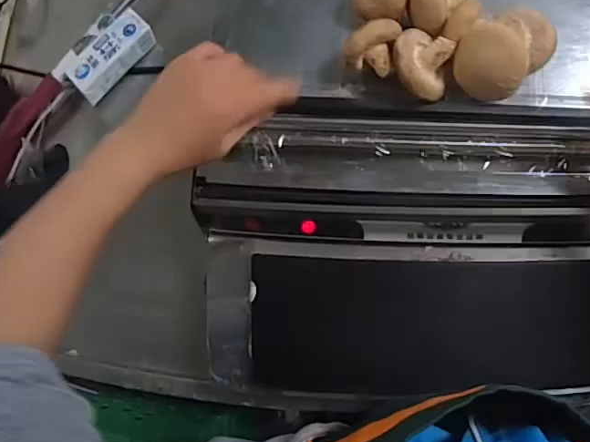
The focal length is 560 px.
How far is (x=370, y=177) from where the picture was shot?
46.9 cm

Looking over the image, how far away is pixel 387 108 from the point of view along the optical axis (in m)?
0.459

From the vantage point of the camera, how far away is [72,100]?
74.1cm

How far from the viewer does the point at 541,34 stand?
1.363ft

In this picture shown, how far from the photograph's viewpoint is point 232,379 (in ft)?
1.776

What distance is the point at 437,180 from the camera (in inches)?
18.02

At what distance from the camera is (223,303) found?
52.7cm
